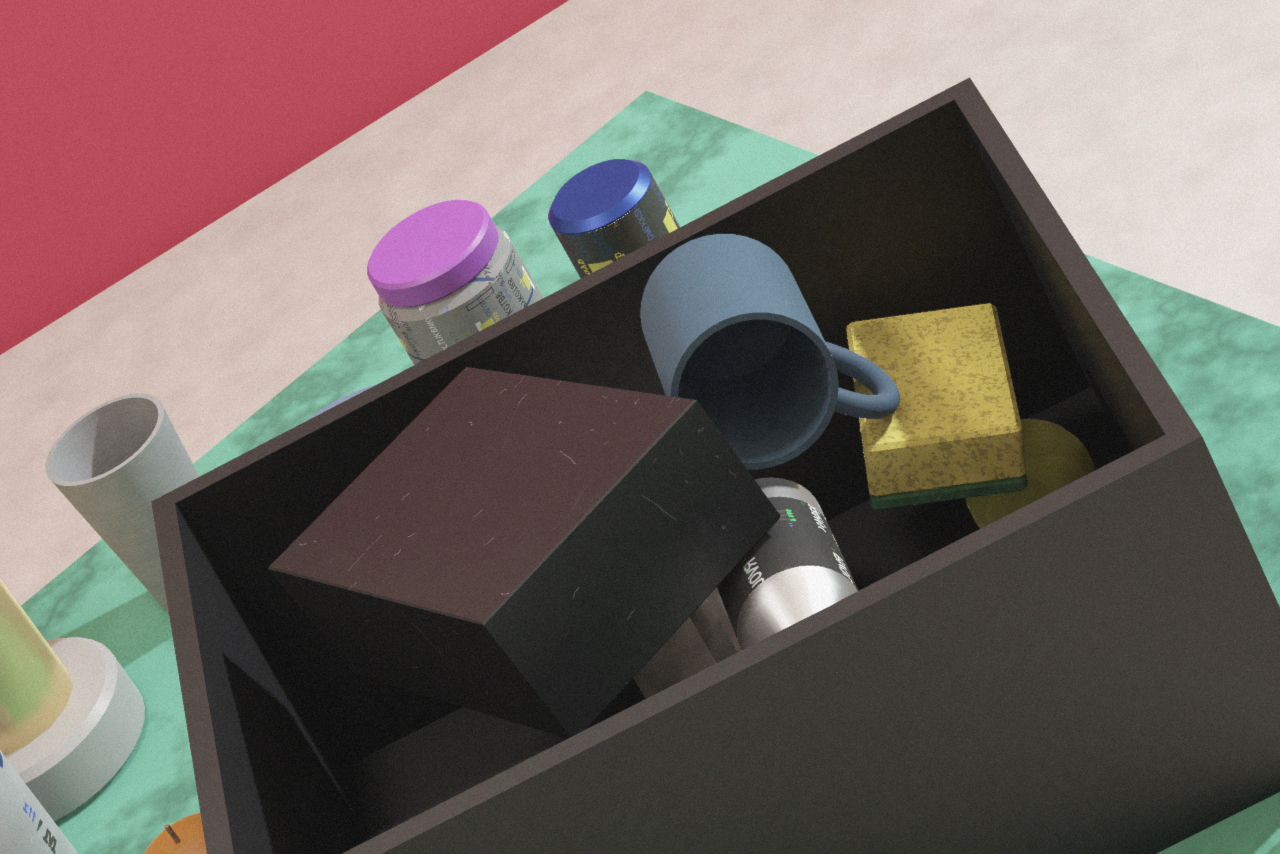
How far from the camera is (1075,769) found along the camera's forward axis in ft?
4.37

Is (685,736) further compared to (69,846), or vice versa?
(69,846)

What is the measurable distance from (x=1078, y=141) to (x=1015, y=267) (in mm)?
1909

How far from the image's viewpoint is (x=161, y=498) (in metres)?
1.54

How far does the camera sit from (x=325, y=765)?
156.3cm

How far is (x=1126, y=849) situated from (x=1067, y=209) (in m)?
2.04

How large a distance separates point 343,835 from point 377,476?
0.17 m

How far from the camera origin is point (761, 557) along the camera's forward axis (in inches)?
54.54

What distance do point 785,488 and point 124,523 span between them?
436mm

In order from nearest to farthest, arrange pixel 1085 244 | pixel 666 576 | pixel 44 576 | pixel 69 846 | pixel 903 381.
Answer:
1. pixel 666 576
2. pixel 903 381
3. pixel 69 846
4. pixel 1085 244
5. pixel 44 576

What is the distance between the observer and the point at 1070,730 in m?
1.32

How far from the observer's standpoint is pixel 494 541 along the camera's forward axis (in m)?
1.37

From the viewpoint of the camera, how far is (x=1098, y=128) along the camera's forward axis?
343.7cm

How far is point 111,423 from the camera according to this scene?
1.77 meters

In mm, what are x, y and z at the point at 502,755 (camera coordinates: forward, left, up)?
(1579, 61, -147)

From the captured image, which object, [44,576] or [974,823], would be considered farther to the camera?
[44,576]

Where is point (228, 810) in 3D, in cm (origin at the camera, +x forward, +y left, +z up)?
(135.0, 15.7, -14.7)
